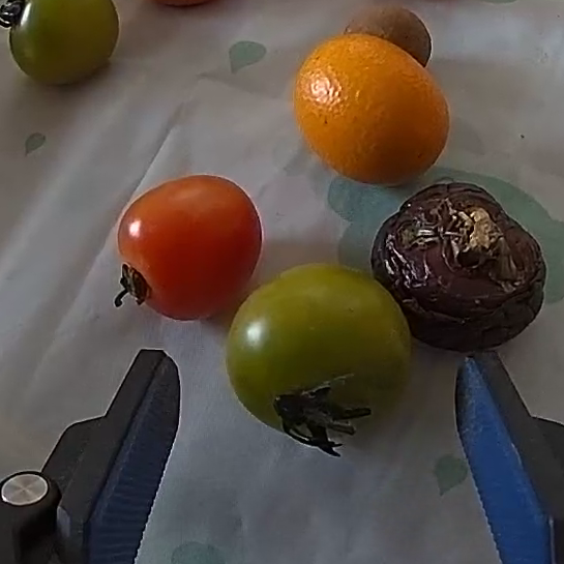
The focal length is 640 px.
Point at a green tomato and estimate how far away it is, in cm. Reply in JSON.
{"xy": [318, 344], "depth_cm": 11.2}
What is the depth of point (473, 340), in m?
0.135
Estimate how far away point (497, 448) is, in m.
0.094
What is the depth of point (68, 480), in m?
0.076
